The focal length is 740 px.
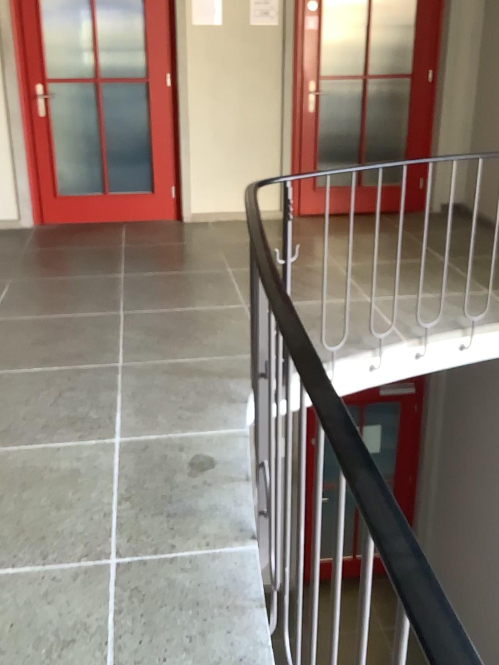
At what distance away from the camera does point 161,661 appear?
1.85 m

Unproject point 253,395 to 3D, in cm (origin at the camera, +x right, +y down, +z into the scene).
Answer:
(1, 16, 183)

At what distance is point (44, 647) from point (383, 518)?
133 cm

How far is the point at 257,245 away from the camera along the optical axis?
2368 millimetres

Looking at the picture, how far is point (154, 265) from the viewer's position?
4.80 m

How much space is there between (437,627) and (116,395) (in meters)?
2.49

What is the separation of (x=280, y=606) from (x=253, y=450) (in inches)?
14.0

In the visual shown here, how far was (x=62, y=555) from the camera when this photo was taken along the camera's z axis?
2.20 metres

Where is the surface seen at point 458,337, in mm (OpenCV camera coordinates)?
(1089, 25, 3855)

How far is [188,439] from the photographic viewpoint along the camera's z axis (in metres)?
2.79

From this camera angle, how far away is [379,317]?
13.1 feet

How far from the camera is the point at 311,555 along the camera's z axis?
1301 millimetres

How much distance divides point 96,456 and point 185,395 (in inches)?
21.6

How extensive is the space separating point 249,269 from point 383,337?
1632 mm

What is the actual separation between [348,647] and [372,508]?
0.97 feet

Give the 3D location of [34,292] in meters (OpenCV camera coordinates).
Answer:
(-1.26, -0.23, 4.29)

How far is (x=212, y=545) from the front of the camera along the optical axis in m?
2.25

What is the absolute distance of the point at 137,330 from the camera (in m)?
3.76
